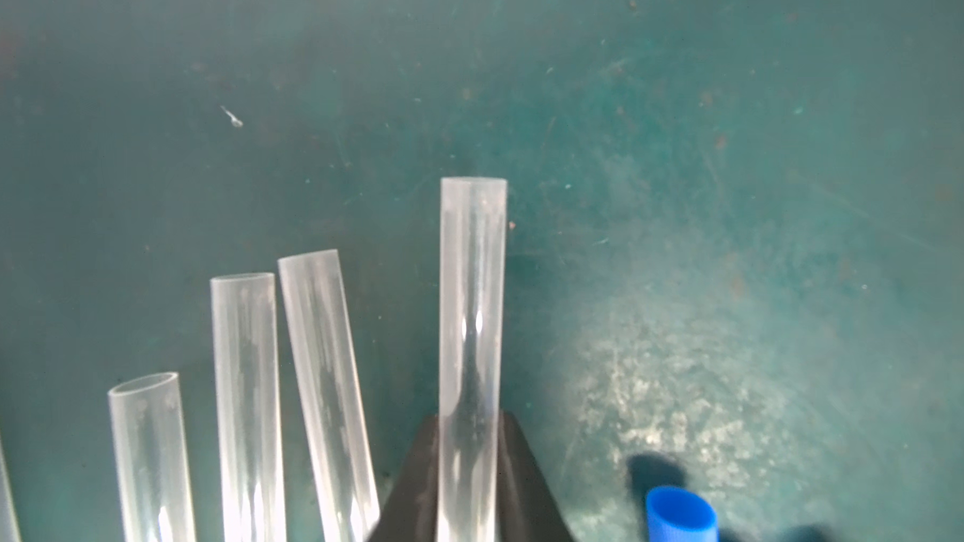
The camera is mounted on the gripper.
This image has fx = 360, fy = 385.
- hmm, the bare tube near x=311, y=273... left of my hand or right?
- It's left for the bare tube near x=311, y=273.
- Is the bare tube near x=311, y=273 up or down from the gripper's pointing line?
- Move the gripper up.
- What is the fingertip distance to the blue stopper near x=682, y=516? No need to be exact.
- approx 5 centimetres
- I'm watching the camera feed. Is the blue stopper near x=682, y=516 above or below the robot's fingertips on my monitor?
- In the image, the blue stopper near x=682, y=516 is below the robot's fingertips.
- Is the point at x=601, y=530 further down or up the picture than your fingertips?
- In the picture, the point at x=601, y=530 appears further down.
